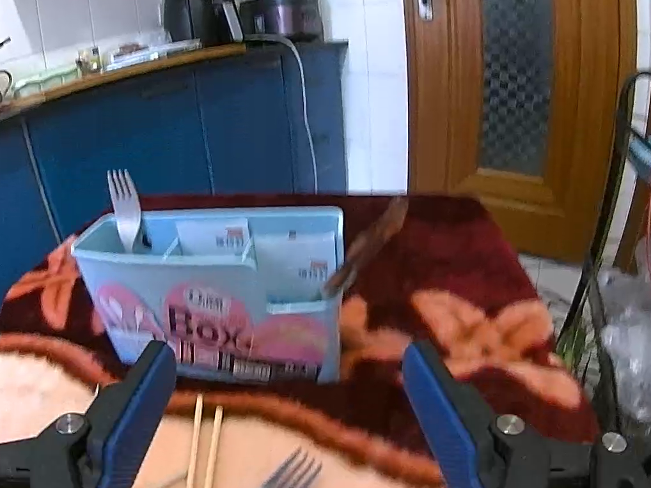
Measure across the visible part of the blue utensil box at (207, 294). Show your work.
True size ≈ 12.5 cm
Endpoints: (207, 209), (207, 378)
Apparent size = 378 - 209 = 169 px
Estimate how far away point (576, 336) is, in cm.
53.7
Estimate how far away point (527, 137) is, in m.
1.152
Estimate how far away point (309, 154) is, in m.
1.443
